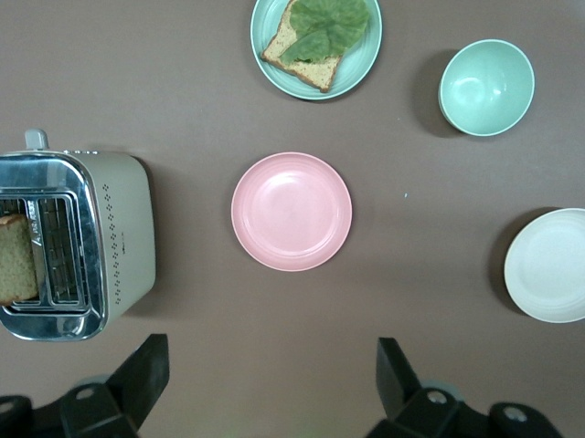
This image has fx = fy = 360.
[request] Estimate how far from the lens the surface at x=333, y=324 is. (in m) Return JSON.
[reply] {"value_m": 0.634}
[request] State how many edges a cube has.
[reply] A cube has twelve edges.
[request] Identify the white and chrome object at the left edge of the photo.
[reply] It is a toaster with a slice of bread in one of its slots.
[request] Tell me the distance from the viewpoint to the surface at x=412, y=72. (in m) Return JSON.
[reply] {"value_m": 0.560}
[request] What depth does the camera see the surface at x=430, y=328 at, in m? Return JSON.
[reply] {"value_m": 0.628}
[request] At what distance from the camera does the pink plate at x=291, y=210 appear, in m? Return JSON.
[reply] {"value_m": 0.602}
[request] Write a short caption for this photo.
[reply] Robot grippers facing a simple sandwich-making setup
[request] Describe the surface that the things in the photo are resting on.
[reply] They are resting on a plain, smooth, grayish-brown surface.
